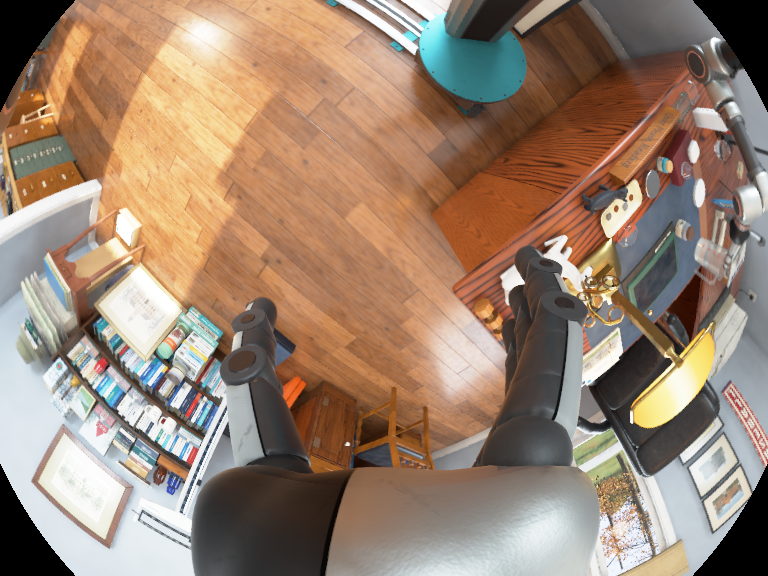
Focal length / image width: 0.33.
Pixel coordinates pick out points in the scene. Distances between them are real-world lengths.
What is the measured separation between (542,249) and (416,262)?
867 mm

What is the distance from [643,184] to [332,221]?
4.127 feet

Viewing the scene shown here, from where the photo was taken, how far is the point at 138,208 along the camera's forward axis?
114.8cm

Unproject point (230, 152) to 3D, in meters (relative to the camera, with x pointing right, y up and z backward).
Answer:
(-0.806, 0.712, -1.035)

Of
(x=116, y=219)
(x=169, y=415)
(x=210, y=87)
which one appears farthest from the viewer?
(x=116, y=219)

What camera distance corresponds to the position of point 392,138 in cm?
102.2

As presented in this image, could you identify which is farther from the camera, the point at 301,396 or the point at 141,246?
the point at 301,396

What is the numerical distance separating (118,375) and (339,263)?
1.677 meters

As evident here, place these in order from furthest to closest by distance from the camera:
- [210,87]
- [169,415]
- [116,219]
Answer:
1. [116,219]
2. [169,415]
3. [210,87]

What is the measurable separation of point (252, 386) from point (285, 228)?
131.1 centimetres

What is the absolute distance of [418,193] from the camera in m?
1.146

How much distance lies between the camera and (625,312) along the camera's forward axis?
1.208 feet

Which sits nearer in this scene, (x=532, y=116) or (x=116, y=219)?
(x=532, y=116)

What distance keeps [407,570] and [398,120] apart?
1.246 metres

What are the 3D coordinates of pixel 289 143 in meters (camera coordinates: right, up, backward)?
(-0.455, 0.696, -1.031)

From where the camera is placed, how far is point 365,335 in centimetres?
157.2

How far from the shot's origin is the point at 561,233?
0.453 metres

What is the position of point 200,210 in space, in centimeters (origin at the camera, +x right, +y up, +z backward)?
(-108.7, 45.9, -118.5)

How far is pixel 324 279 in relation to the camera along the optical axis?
4.553ft

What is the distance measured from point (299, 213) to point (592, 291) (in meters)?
1.238

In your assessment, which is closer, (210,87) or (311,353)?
(210,87)

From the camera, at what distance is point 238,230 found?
1251mm

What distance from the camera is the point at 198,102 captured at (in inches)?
34.17
